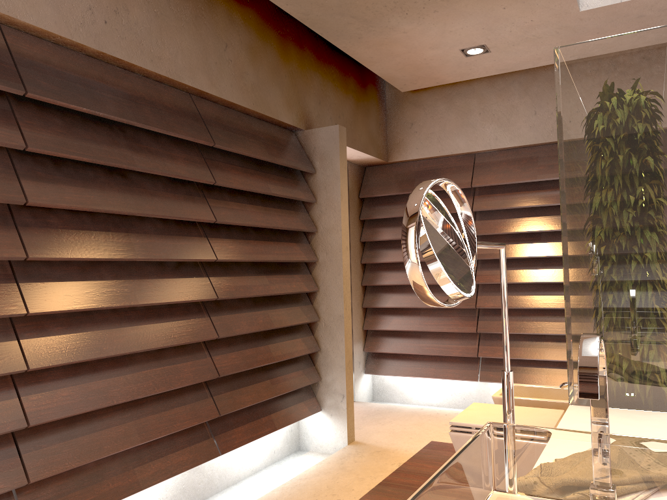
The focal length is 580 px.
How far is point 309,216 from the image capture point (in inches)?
147

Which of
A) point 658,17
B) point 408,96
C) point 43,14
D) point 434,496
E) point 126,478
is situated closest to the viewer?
point 434,496

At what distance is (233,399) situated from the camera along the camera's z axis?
293cm

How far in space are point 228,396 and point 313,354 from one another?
34.5 inches

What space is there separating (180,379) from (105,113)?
3.88ft

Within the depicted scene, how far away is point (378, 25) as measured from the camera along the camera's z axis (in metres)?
3.36

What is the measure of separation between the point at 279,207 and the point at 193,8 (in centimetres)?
117

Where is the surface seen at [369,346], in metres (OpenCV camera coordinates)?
(0.31, 0.82, 4.94)

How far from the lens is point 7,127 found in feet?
6.43

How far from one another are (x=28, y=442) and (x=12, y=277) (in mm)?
577

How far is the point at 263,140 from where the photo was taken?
131 inches

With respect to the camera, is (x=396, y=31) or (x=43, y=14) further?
(x=396, y=31)

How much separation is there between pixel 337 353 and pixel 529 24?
7.51 feet

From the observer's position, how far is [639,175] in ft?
5.98

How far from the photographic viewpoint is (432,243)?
2.50 ft

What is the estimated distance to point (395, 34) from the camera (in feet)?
11.5

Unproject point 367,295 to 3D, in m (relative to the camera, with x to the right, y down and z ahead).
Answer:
(0.30, 0.40, 4.99)

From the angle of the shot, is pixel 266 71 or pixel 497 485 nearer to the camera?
pixel 497 485

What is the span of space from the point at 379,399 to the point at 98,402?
321 centimetres

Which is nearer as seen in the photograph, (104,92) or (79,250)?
(79,250)

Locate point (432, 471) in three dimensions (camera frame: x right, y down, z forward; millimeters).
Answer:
(525, 1171, 3050)

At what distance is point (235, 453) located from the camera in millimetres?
3163

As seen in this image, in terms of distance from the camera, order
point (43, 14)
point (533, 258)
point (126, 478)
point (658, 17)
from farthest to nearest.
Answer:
point (533, 258) > point (658, 17) > point (126, 478) > point (43, 14)
